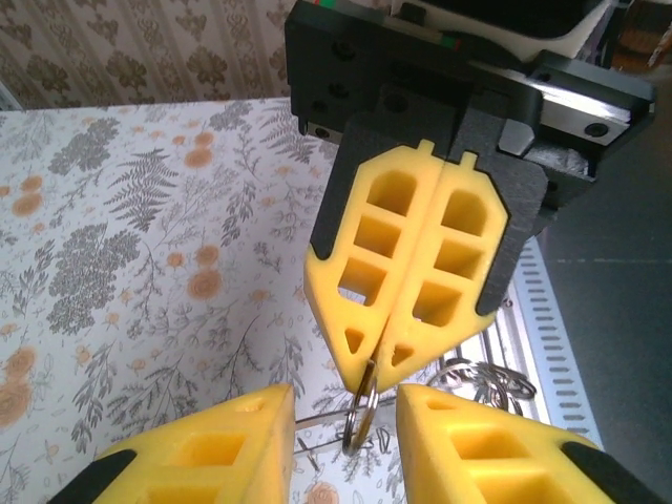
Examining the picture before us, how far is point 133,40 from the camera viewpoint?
0.651 metres

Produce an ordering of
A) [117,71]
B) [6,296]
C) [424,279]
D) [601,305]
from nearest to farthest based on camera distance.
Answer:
[424,279], [601,305], [6,296], [117,71]

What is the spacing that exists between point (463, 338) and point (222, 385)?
13.89 inches

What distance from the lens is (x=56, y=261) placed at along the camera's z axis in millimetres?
501

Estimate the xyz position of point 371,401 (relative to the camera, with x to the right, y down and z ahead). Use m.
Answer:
(0.008, 0.037, 0.101)

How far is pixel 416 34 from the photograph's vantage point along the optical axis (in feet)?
0.354

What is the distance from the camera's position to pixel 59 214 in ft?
1.789

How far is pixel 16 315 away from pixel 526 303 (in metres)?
0.569

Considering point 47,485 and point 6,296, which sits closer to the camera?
point 47,485

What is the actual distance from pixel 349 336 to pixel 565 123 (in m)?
0.086

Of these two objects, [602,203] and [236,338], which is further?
[602,203]

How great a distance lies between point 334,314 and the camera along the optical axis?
0.102 metres

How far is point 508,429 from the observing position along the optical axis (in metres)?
0.070

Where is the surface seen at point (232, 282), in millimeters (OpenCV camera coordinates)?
(-123, 35, 470)

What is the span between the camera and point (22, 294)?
476 mm

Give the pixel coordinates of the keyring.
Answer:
[363,412]

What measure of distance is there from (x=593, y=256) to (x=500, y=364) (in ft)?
0.598

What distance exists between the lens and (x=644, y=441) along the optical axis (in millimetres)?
358
